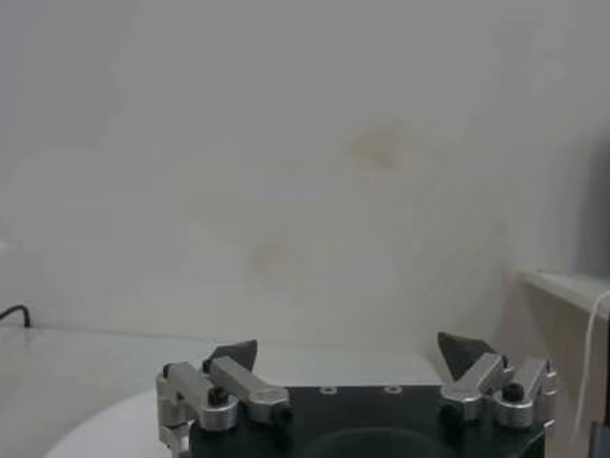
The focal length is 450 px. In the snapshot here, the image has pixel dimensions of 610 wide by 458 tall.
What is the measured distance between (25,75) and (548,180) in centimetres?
80.8

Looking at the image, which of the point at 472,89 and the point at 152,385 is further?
the point at 472,89

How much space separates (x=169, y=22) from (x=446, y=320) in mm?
615

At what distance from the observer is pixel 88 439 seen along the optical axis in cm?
39.8

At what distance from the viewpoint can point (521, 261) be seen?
69.7cm

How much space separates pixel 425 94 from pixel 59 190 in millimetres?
571

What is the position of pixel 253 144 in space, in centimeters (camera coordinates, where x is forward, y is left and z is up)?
(67.7, 7.6, 12.5)

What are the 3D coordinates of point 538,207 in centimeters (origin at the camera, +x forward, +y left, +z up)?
(68.8, -37.1, 3.4)

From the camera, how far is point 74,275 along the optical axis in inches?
27.39

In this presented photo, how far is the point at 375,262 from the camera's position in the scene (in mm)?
696

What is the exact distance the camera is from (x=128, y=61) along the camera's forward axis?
67.0 centimetres

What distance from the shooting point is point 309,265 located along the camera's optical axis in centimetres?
69.6

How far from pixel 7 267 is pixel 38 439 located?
361 mm

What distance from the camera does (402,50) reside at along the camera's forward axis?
0.664m

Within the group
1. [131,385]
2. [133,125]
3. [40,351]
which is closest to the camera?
[131,385]

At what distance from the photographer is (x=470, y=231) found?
2.270ft

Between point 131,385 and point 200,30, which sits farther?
point 200,30

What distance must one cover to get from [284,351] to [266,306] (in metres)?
0.074

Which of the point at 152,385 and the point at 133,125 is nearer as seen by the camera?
the point at 152,385

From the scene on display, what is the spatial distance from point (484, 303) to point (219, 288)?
42.2 centimetres

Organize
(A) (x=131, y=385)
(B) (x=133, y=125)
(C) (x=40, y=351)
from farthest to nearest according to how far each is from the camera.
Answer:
(B) (x=133, y=125), (C) (x=40, y=351), (A) (x=131, y=385)

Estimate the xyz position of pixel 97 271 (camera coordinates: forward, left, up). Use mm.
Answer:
(695, 315, -64)

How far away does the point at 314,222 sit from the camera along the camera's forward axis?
2.261ft
